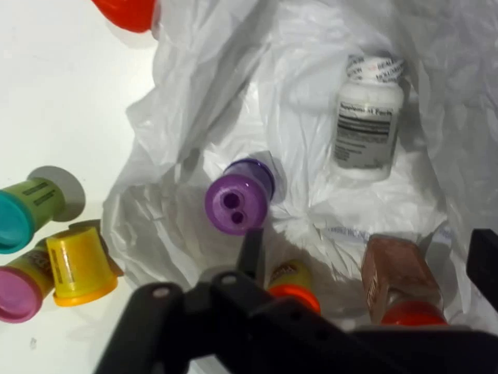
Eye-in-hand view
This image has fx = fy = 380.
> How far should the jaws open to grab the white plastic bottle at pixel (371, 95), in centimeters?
4.1 cm
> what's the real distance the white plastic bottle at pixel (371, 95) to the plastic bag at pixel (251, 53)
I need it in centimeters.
9.1 cm
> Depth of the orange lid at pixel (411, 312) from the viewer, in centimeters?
24.2 cm
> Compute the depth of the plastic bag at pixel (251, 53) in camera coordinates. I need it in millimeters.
273 mm
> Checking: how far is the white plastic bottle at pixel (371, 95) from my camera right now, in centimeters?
25.2 cm
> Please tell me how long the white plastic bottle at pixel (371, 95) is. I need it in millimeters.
83 mm
